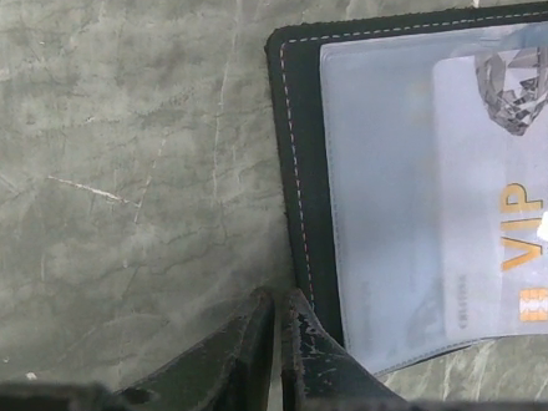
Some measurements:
Prompt: Please estimate how far the holder located at <299, 179> lies ahead of the gripper tips along its pointing axis.
Response: 0.7 inches.

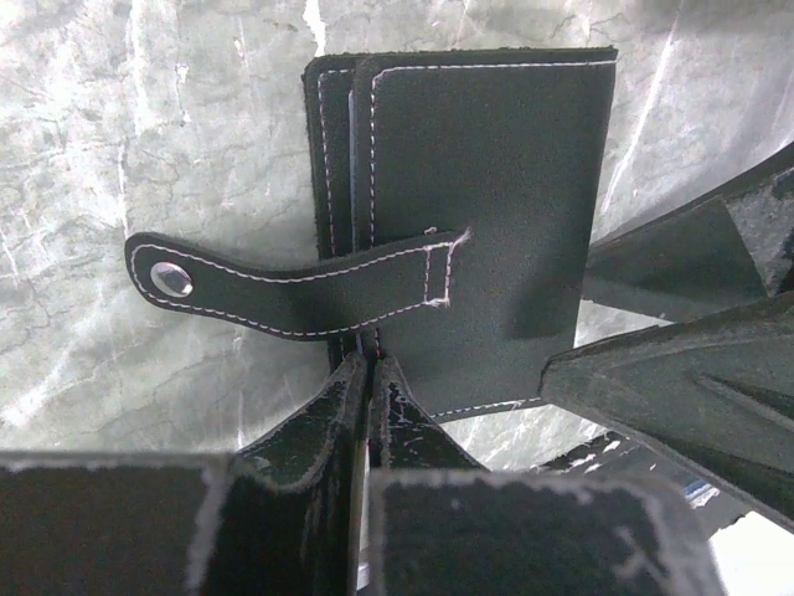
Prompt: Please estimate how far the black card holder located at <478, 186> lies ahead of the gripper tips along its pointing axis.
Response: 1.0 inches.

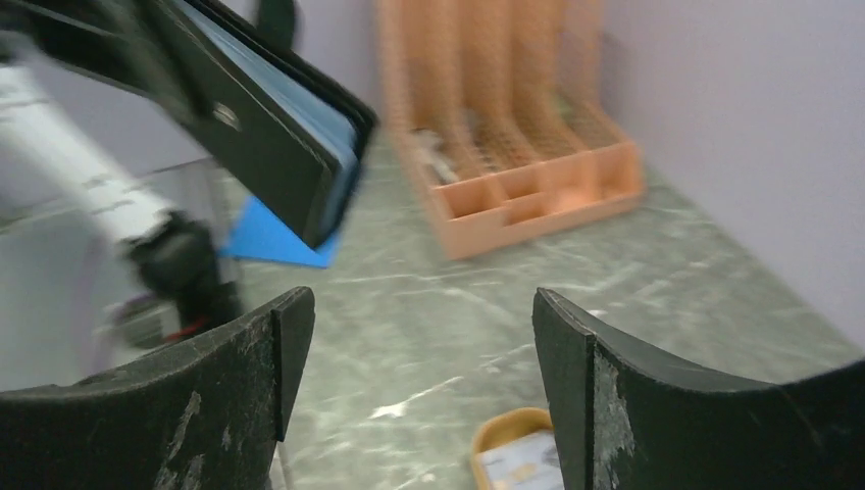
Prompt: Please estimate how far the card holder located at <270, 123> lies ahead of the gripper tips along its pointing axis.
Response: 2.2 inches.

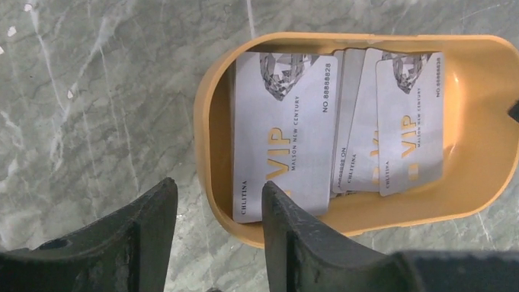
Prompt: Please estimate how far the orange oval tray located at <203, 145> lies ahead of the gripper tips along its pointing axis.
Response: 0.4 inches.

